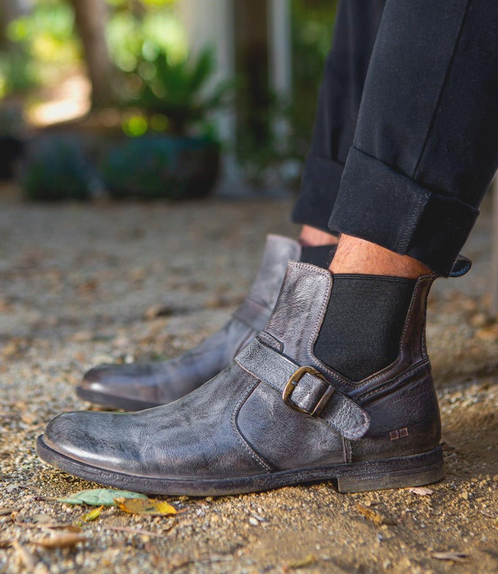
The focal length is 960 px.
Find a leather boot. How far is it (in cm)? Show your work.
Location: (272, 416)
Endpoints: (45, 459), (433, 384)
Size in pixels = sqrt((433 - 45)^2 + (459 - 384)^2) = 395 px
Physical size ≈ 29.8 cm
Distance = focal length * physical size / size in pixels = 960 * 29.8 / 395 = 72.4 cm
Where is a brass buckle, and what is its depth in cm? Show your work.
Location: (294, 384)
Endpoints: (287, 382), (328, 399)
Size in pixels = sqrt((328 - 287)^2 + (399 - 382)^2) = 44 px
Physical size ≈ 3.3 cm
Distance = focal length * physical size / size in pixels = 960 * 3.3 / 44 = 72.0 cm
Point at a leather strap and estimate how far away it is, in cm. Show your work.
Location: (305, 390)
Endpoints: (243, 350), (366, 430)
Size in pixels = sqrt((366 - 243)^2 + (430 - 350)^2) = 147 px
Physical size ≈ 10.9 cm
Distance = focal length * physical size / size in pixels = 960 * 10.9 / 147 = 71.2 cm
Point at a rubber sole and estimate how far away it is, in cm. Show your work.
Location: (268, 481)
Endpoints: (42, 458), (444, 472)
Size in pixels = sqrt((444 - 42)^2 + (472 - 458)^2) = 402 px
Physical size ≈ 30.7 cm
Distance = focal length * physical size / size in pixels = 960 * 30.7 / 402 = 73.3 cm
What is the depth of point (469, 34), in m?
0.670
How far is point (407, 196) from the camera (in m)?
0.681
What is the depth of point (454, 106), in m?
0.678
